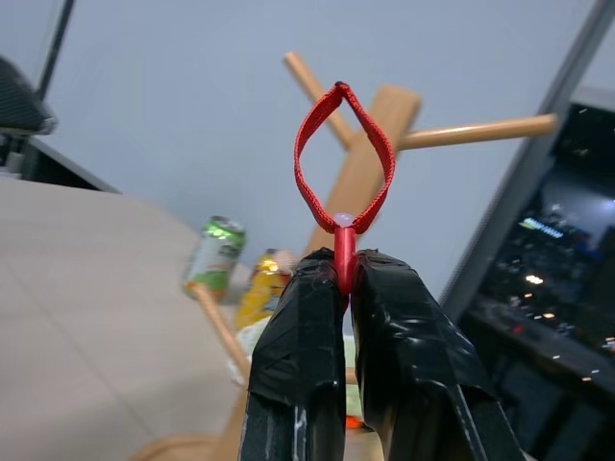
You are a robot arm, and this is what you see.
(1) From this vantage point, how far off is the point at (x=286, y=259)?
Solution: 19.2 in
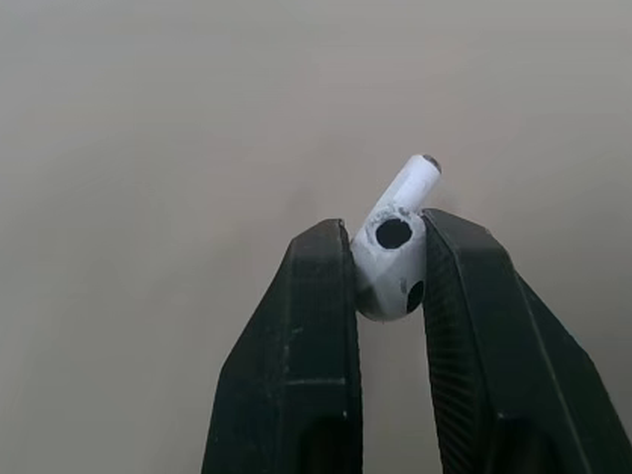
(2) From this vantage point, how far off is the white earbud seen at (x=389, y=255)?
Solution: 3.6 in
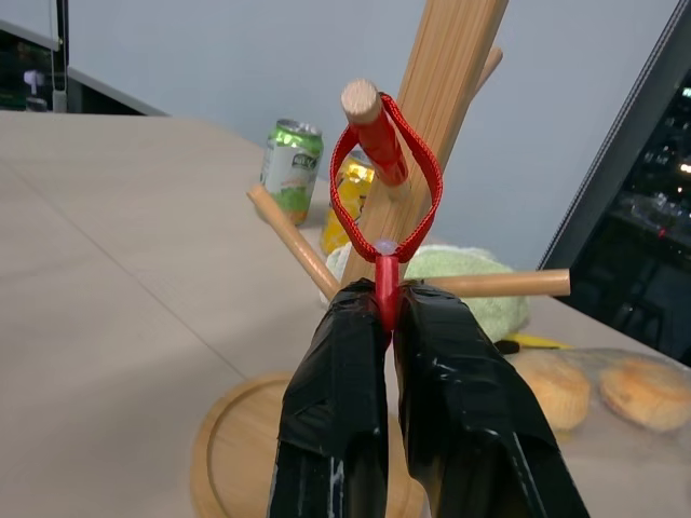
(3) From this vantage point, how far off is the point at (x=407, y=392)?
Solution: 2.8 in
